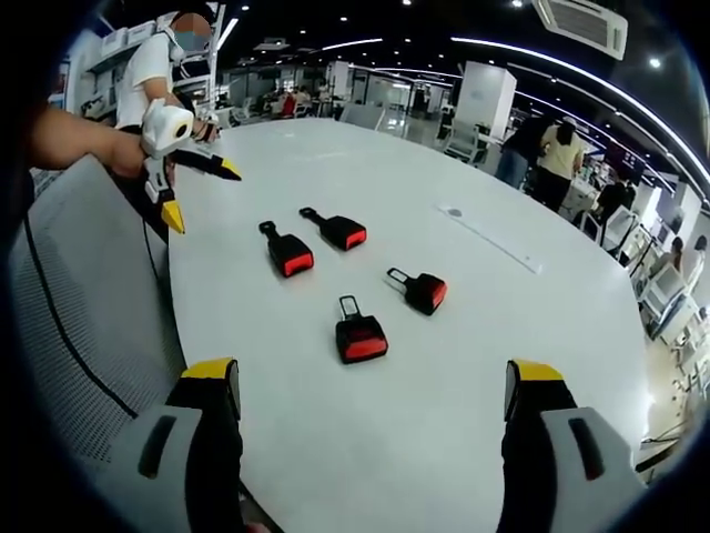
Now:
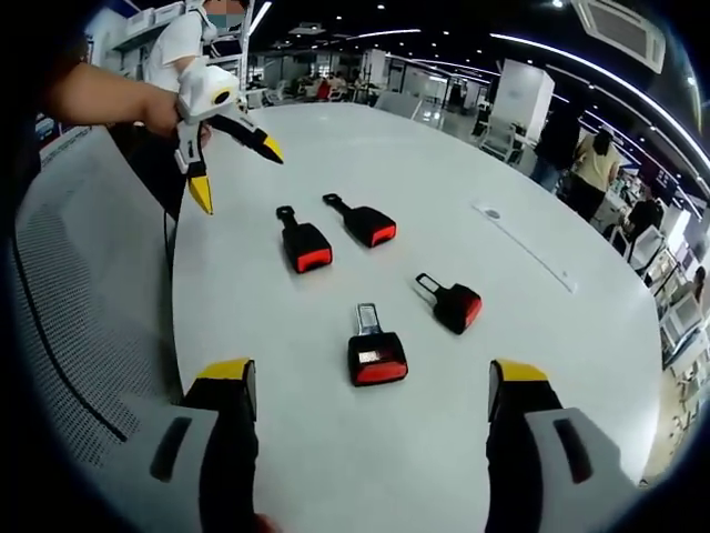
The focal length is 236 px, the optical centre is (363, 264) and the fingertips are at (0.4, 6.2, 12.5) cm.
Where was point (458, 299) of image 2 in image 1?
[425, 286]
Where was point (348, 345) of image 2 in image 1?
[335, 330]
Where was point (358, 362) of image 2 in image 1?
[345, 342]
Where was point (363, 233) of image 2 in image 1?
[338, 239]
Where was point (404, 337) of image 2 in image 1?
[381, 319]
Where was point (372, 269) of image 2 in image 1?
[348, 268]
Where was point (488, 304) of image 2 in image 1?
[453, 288]
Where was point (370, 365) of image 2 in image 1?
[356, 342]
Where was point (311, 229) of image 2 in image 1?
[292, 239]
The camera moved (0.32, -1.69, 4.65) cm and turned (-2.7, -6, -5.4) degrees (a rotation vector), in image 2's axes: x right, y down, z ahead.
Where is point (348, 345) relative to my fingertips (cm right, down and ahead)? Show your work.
In image 1: (335, 330)
Lens distortion: small
With the camera's turn undone = (335, 330) rotated by (2.7, 6, 5.4) degrees = (355, 316)
Parallax in y = 316 - 345 = -29 px
Pixels from centre = 316 - 264 = 52 px
Depth = (focal length × move down - pixels from centre × move ahead) / parallax = (236 × (-1.69) - 52 × 4.65) / (-29) = (-398.84 - 241.8) / (-29) = -640.64 / (-29) = 22.1 cm
Right of the camera ≈ -1.4 cm
Down from the camera ≈ 8.0 cm
From the fingertips = (right, down, depth) - fingertips = (-1.4, 8.0, 22.1) - (0.4, 6.2, 12.5) = (-1.8, 1.8, 9.6) cm
If I closed now, would that point be between the fingertips? no
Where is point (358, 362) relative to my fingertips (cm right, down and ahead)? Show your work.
In image 1: (345, 342)
Lens distortion: too large to triangulate
Depth by eye ≈ 19.1 cm
Right of the camera ≈ -0.4 cm
Down from the camera ≈ 8.5 cm
From the fingertips = (right, down, depth) - fingertips = (-0.4, 8.5, 19.1) - (0.4, 6.2, 12.5) = (-0.8, 2.3, 6.6) cm
If I closed now, would that point be between the fingertips? no
